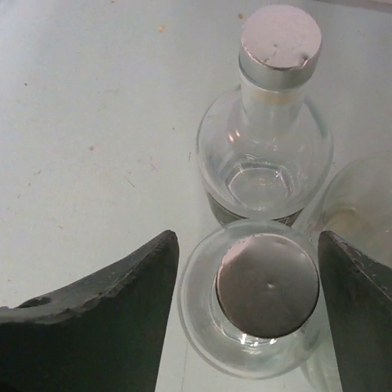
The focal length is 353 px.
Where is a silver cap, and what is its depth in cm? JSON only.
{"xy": [279, 37], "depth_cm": 13.5}
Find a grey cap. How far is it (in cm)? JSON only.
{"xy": [266, 286], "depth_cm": 10.6}
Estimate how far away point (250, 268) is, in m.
0.108
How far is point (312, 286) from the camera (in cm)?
10.6
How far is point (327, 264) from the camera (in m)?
0.131
